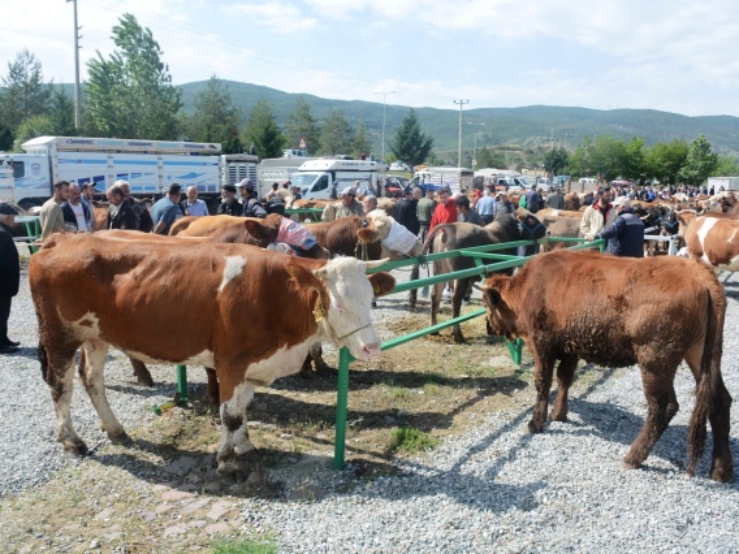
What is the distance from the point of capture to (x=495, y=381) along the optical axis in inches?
288

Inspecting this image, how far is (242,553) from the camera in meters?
3.84

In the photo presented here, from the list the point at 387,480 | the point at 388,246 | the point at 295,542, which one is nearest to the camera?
the point at 295,542

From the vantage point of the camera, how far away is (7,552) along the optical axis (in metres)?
3.90

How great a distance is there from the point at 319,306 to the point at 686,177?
78219 mm

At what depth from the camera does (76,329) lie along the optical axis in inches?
205

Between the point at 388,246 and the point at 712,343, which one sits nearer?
the point at 712,343

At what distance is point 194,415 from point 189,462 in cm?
99

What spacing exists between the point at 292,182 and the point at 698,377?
83.7 feet

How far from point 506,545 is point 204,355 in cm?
260

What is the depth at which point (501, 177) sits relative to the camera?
52.6m

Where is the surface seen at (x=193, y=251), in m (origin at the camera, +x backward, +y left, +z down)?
(-5.11, 1.42, -0.21)

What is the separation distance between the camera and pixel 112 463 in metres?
5.15

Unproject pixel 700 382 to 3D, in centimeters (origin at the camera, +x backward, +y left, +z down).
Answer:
(-494, -257, 82)

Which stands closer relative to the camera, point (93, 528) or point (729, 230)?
point (93, 528)

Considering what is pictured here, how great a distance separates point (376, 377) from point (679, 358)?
134 inches

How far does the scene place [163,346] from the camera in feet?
16.3

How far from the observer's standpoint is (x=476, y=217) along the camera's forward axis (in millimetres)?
12338

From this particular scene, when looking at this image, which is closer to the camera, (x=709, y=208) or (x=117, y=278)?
(x=117, y=278)

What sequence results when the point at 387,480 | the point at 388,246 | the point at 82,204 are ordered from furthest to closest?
the point at 82,204 > the point at 388,246 > the point at 387,480

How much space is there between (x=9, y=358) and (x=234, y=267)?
15.6 feet

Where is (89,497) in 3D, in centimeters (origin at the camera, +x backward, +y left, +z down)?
(-461, 204, 161)

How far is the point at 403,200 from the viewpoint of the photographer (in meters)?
15.9
